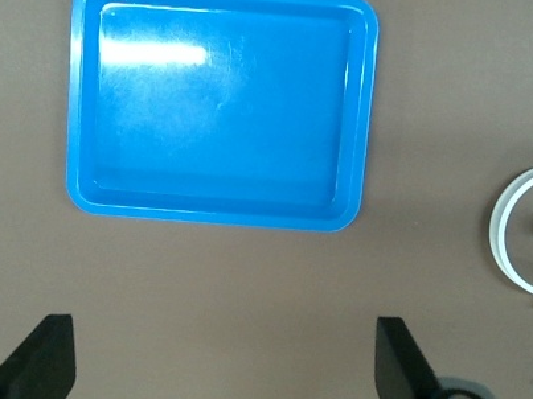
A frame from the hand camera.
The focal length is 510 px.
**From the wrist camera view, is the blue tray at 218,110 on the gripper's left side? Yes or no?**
yes

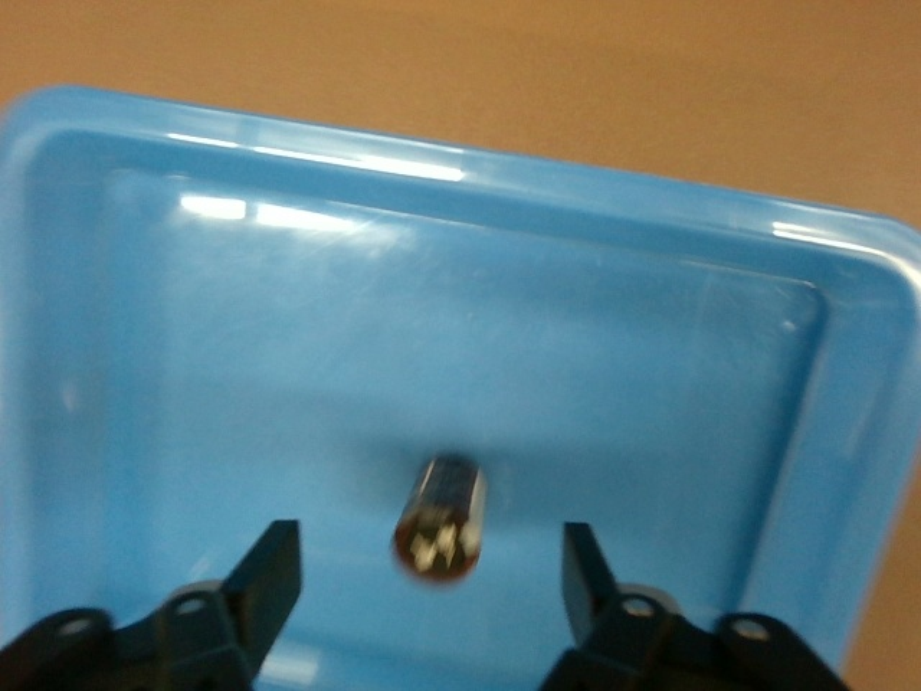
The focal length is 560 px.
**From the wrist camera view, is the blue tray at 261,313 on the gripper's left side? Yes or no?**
yes

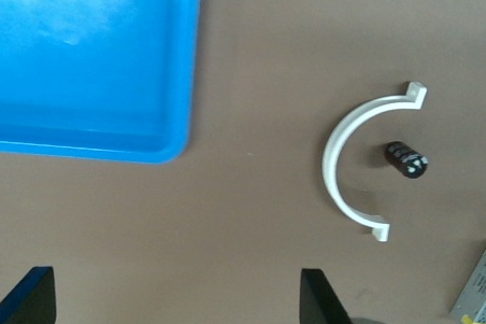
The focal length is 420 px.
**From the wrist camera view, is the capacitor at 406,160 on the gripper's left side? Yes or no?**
no

